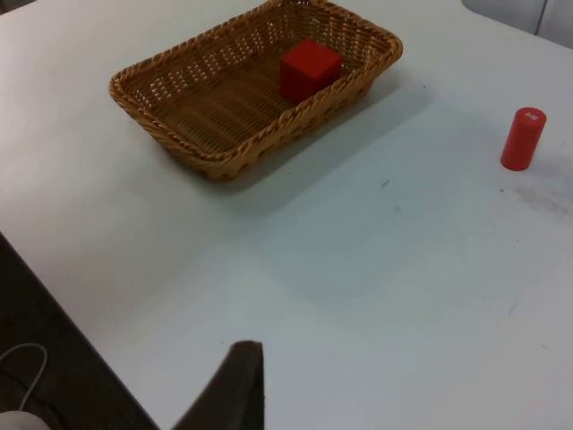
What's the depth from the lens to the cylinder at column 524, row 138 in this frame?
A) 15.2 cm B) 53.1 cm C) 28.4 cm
B) 53.1 cm
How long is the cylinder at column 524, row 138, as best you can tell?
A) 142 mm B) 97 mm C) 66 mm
C) 66 mm
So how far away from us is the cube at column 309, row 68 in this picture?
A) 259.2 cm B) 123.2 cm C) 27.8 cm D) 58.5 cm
D) 58.5 cm
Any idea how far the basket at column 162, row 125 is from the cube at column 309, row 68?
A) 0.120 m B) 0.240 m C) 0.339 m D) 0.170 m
D) 0.170 m
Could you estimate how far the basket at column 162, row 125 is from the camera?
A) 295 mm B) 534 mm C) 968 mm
B) 534 mm
